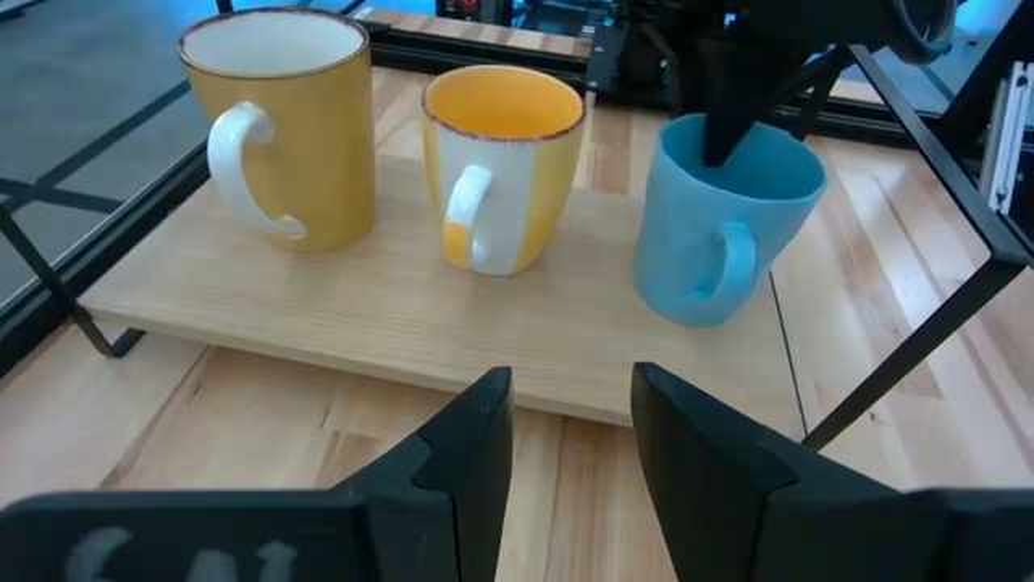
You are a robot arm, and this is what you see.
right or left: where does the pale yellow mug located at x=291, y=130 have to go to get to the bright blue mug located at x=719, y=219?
right

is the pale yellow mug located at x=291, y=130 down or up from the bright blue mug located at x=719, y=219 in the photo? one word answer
up

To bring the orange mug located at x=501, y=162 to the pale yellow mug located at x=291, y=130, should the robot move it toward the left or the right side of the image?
left

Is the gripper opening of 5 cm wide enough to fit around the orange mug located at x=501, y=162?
no

